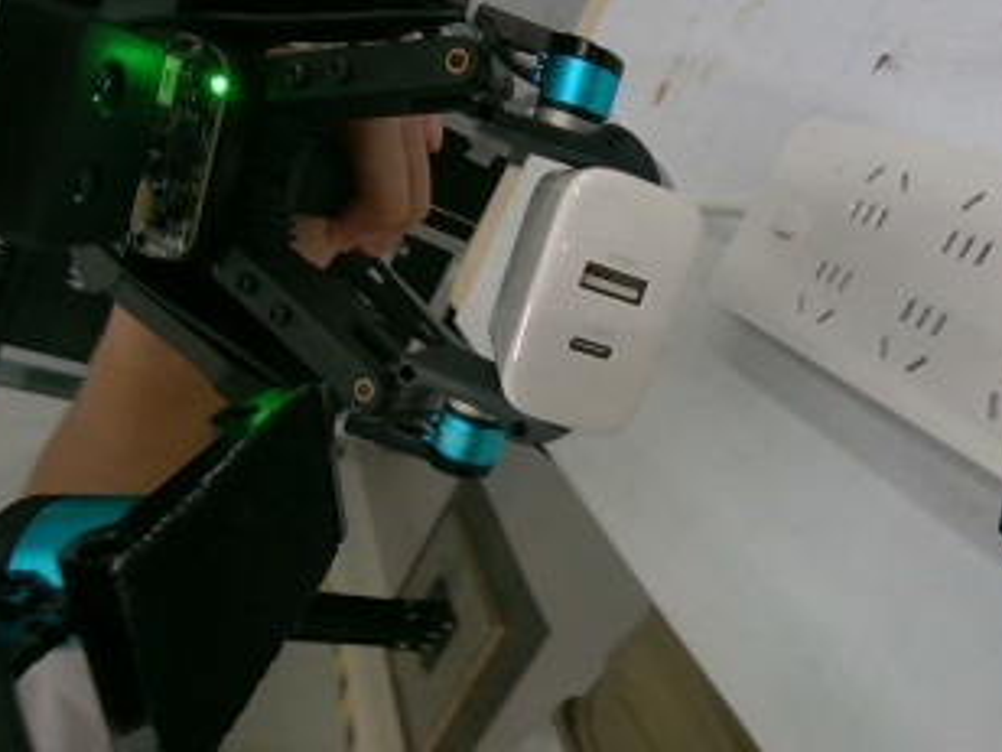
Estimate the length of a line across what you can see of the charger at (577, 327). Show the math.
Actual span ≈ 4.7 cm
Endpoints: (544, 422), (631, 177)
Apparent span = √((631 − 544)² + (422 − 177)²) = 260 px
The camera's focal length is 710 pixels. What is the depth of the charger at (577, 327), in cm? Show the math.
Distance from the camera = focal length × actual span / apparent span = 710 × 4.7 / 260 = 12.8 cm
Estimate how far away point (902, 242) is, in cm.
24.1
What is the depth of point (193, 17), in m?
0.145
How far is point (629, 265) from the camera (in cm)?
12.7
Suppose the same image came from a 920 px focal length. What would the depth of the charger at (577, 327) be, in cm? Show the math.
Distance from the camera = focal length × actual span / apparent span = 920 × 4.7 / 260 = 16.6 cm
